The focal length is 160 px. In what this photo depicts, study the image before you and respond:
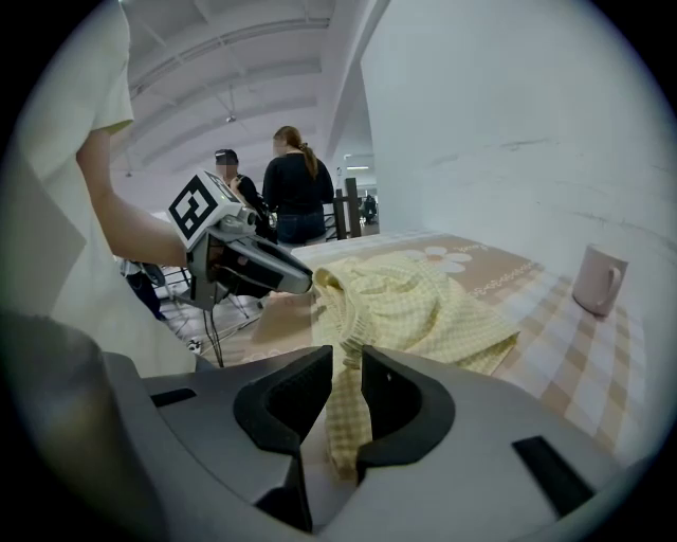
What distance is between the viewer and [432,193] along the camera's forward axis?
1.921 ft

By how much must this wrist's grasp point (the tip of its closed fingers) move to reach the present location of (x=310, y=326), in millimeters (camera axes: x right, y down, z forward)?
(-37, 18, 83)

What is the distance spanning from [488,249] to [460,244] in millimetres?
85

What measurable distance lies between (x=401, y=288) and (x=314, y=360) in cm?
10.7

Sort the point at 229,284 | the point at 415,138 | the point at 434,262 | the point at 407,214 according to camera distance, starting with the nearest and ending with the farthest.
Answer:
the point at 229,284, the point at 434,262, the point at 415,138, the point at 407,214

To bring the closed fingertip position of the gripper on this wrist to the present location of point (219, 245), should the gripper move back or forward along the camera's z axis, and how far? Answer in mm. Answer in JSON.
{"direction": "forward", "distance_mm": 39}

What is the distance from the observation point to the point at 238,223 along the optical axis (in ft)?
0.56

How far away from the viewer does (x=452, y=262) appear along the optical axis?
0.32 metres

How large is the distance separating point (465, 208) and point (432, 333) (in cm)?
53.4

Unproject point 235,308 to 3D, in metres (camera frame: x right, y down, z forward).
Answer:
(-1.355, 0.485, 1.710)

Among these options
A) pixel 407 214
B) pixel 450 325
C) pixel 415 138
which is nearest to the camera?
pixel 450 325

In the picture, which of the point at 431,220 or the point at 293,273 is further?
the point at 431,220

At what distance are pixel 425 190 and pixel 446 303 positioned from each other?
2.204ft

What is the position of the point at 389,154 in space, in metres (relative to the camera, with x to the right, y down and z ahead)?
(0.266, -0.695, 0.825)

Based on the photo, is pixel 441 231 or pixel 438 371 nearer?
pixel 438 371

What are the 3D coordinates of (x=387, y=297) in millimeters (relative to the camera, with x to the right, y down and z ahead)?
(39, 27, 146)

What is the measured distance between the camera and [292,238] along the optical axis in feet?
3.26

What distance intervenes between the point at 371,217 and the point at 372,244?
5130 millimetres

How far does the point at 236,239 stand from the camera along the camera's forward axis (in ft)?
0.53

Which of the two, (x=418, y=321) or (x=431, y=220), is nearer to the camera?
(x=418, y=321)

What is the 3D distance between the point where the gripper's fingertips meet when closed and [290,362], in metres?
0.04

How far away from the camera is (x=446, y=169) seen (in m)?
0.47

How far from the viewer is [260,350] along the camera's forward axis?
0.16 metres

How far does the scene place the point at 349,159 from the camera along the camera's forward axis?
4.12 meters

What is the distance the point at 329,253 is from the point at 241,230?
1.068 feet

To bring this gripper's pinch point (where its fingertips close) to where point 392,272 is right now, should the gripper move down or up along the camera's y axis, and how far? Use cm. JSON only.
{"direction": "up", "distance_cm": 4.9}

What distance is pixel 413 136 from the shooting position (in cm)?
58.0
